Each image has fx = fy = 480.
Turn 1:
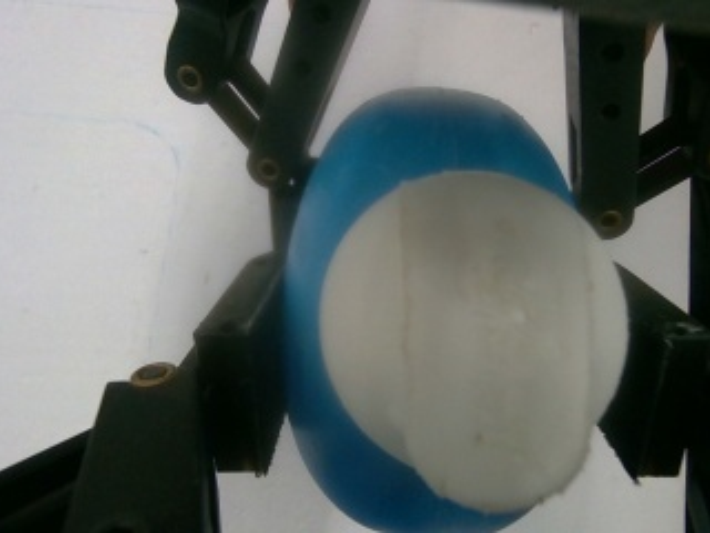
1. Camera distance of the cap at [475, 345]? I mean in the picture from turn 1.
Approximately 5.0 cm
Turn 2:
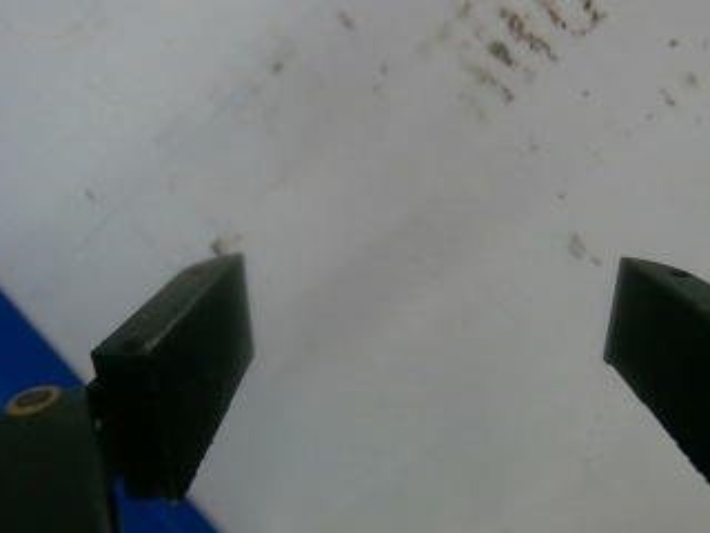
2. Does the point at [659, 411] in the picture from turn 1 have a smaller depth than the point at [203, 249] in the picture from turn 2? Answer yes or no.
Yes
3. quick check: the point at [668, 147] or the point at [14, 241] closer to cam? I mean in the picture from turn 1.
The point at [668, 147]
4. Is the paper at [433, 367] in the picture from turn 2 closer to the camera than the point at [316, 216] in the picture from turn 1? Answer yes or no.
No
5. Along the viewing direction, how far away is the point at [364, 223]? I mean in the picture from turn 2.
Approximately 19.4 cm
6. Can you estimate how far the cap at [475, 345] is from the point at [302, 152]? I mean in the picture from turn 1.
Approximately 5.9 cm
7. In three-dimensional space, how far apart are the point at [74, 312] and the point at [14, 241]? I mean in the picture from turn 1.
Approximately 5.5 cm
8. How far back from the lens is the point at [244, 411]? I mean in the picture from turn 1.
Approximately 7.5 cm
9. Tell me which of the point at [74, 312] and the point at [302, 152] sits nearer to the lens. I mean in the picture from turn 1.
The point at [302, 152]
